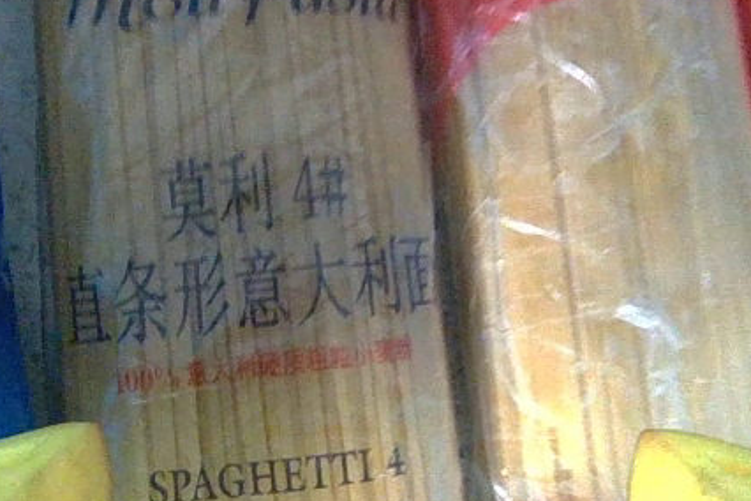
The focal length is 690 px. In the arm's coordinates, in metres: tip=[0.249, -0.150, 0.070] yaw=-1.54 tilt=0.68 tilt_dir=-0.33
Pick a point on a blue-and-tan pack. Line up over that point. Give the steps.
Blue-and-tan pack: pixel (235, 231)
Going straight down, the gripper lands at: (321, 431)
Gap right in the image ≈ -0.016 m
Gap up in the image ≈ 0.036 m
Image right, in the arm's axes = (cos(yaw), sin(yaw)) = (cos(-1.54), sin(-1.54)) = (0.031, -1.000)
Image up, in the arm's axes = (-sin(yaw), cos(yaw)) = (1.000, 0.031)
Move = gap right × image right + gap up × image up = -0.016 × (0.031, -1.000) + 0.036 × (1.000, 0.031) = (0.036, 0.017) m
Goal = tip + move = (0.249, -0.150) + (0.036, 0.017) = (0.285, -0.133) m
Length of the move = √(0.036² + 0.017²) = 0.040 m
Already lined up (within 0.02 m)? 0.040 ≥ 0.02, so no
